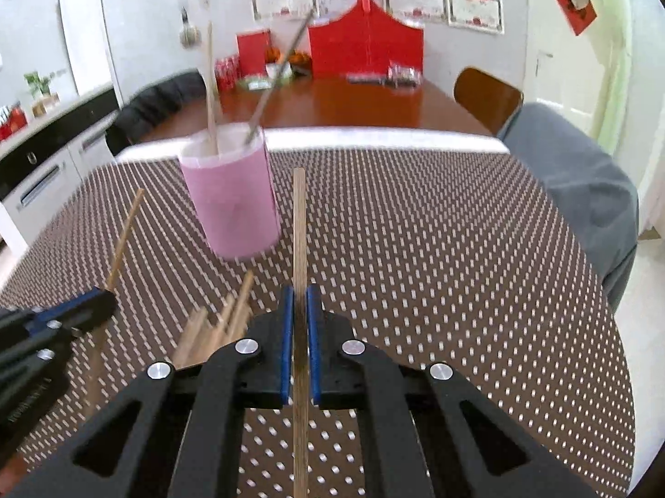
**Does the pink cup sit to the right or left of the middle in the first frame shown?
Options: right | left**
left

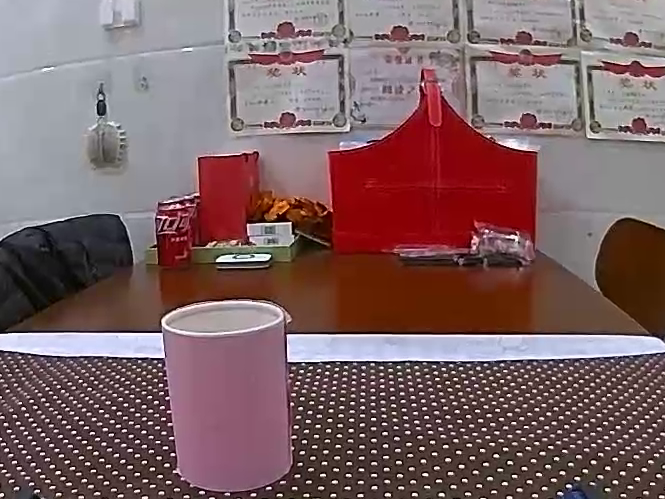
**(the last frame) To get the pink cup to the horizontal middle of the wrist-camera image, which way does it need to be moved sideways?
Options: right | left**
right

